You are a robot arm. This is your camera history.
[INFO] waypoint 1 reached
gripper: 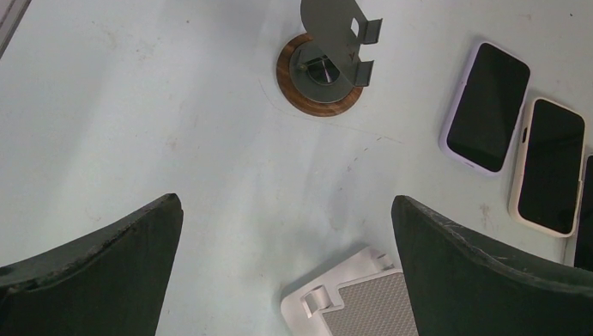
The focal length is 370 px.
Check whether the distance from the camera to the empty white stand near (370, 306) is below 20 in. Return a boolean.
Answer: true
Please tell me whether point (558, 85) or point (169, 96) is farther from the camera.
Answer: point (558, 85)
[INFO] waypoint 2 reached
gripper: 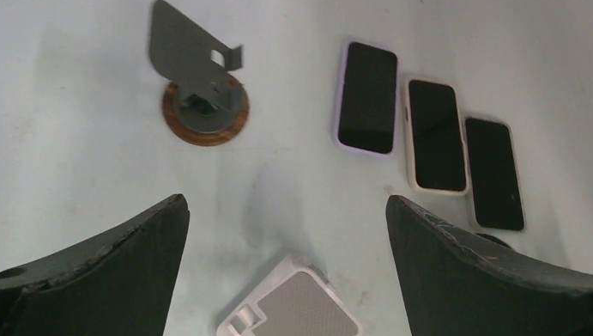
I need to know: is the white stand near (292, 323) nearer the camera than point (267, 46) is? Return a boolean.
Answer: true
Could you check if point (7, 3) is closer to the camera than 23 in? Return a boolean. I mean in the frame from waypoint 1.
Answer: true
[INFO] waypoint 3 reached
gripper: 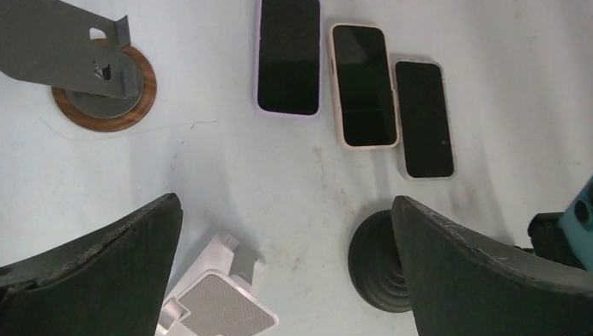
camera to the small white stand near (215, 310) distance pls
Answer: 11.0 in
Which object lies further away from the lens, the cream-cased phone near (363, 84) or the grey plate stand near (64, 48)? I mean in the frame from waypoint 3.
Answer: the cream-cased phone
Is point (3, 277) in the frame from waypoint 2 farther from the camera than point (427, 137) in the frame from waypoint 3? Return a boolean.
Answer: false
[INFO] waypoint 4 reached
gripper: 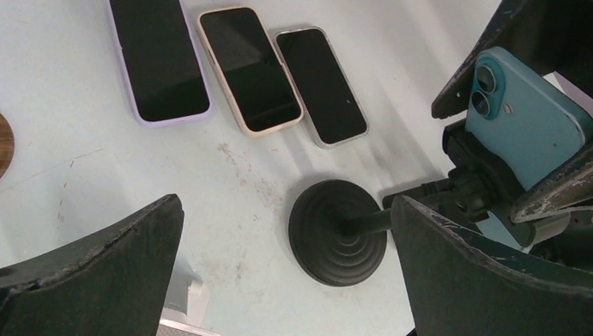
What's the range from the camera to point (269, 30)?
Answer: 17.3 in
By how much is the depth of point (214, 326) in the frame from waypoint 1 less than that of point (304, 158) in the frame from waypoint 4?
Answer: 3.5 in
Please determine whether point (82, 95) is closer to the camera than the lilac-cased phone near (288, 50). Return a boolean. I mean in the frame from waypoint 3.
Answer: true
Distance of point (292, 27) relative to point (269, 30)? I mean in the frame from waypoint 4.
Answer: 1.3 in
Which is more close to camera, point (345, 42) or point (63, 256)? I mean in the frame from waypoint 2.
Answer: point (63, 256)
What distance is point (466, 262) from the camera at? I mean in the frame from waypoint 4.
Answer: 3.4 in
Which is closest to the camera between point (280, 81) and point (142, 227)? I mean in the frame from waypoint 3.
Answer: point (142, 227)
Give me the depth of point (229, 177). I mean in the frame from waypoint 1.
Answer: 13.7 in
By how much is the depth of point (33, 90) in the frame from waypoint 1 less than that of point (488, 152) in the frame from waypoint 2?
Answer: 5.6 in
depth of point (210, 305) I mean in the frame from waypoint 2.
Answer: 13.6 in
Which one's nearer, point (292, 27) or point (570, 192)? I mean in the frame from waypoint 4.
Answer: point (570, 192)
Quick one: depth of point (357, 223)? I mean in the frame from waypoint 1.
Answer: 14.4 in
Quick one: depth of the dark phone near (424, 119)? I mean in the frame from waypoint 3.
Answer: 17.7 in
